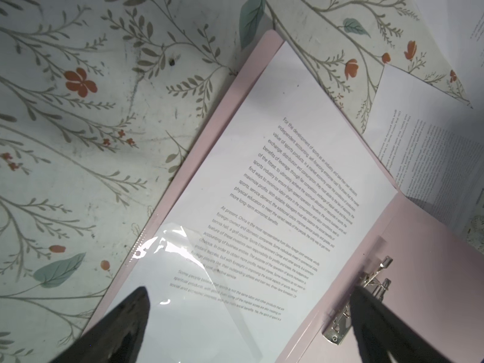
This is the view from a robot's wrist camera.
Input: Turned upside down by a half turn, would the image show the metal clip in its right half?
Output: No.
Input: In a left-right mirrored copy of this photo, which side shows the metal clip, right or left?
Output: Left.
